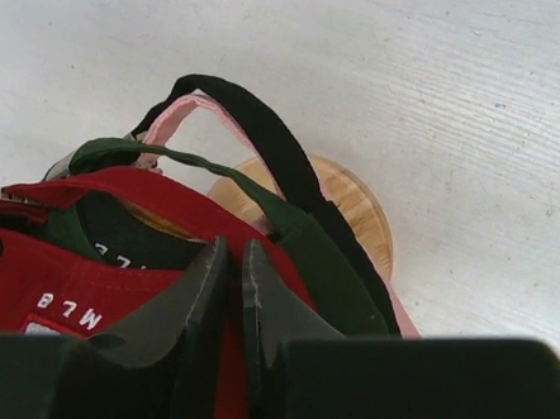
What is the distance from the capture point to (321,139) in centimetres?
37.2

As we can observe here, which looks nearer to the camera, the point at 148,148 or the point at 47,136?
the point at 148,148

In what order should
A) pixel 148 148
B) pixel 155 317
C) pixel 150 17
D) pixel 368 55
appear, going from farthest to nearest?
pixel 150 17
pixel 368 55
pixel 148 148
pixel 155 317

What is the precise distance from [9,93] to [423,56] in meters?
0.377

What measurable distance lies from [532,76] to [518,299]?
14.8 centimetres

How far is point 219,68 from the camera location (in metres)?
0.390

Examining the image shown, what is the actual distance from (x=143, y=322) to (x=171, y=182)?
0.289 feet

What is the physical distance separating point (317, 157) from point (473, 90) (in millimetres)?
115

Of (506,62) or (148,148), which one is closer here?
(148,148)

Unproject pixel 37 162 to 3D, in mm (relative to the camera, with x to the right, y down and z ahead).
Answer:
(-231, -44, 459)

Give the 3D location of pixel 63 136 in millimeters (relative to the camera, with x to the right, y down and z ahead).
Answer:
(-199, -68, 445)

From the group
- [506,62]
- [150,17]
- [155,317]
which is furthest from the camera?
[150,17]

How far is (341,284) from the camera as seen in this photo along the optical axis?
0.181 meters

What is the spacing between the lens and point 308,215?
179 mm

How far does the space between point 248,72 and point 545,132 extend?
212 mm

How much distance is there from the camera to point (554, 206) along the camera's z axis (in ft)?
1.084

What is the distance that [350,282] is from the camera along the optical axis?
0.604 feet

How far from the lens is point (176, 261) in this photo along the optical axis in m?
0.160

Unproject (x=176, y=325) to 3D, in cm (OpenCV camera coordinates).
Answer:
(-1.8, 2.0, 8.5)

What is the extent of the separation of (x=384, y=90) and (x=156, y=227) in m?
0.239

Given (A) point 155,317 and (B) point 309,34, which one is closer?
(A) point 155,317

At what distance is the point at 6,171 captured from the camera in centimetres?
47.2

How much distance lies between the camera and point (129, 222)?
0.168 m
